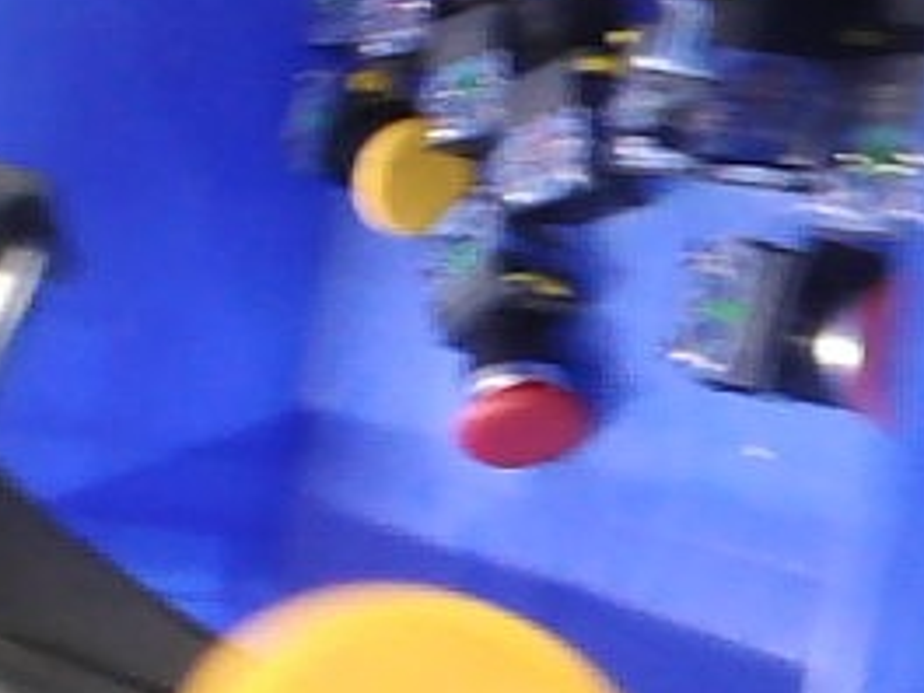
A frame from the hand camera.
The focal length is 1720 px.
Operator: Checking: how far is the red button at pixel <526, 421> from the yellow button at pixel <411, 183>?
a) 197 mm b) 834 mm c) 96 mm d) 406 mm
Robot: c) 96 mm
Operator: Confirm or deny: the yellow button at pixel <411, 183> is wider than 20 mm.
a) Yes b) No
Robot: a) Yes
Operator: What depth would a depth sensor at the camera report for the yellow button at pixel <411, 183>?
a) 1038 mm b) 268 mm c) 2041 mm d) 528 mm
Robot: d) 528 mm
